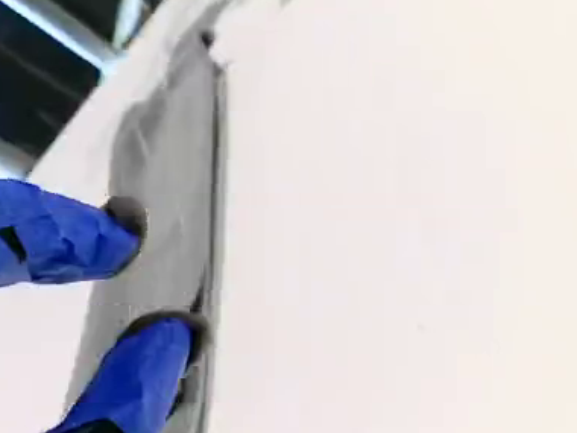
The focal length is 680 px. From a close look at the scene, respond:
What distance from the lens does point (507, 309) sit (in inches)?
7.09

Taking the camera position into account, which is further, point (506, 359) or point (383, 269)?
point (383, 269)

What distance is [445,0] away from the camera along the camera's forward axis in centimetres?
27.2

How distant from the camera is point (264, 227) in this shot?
28.7 centimetres

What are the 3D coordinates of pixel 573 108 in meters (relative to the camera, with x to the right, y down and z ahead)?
(0.078, -0.029, 0.200)

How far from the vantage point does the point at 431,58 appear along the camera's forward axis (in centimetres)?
26.0

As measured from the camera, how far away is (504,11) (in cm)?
24.3

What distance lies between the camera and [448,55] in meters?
0.254

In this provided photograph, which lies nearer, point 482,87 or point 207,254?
point 482,87

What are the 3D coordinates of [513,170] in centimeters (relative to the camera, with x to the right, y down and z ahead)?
(6.4, -1.3, 20.4)

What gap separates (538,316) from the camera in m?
0.173

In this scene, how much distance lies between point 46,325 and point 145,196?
109mm

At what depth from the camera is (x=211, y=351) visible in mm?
270

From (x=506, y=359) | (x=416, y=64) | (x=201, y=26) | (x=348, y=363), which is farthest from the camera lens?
(x=201, y=26)

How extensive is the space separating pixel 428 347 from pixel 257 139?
0.164 metres

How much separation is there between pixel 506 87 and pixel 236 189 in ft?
0.449

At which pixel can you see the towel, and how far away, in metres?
(167, 196), 0.368 metres

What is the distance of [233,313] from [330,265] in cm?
5.2
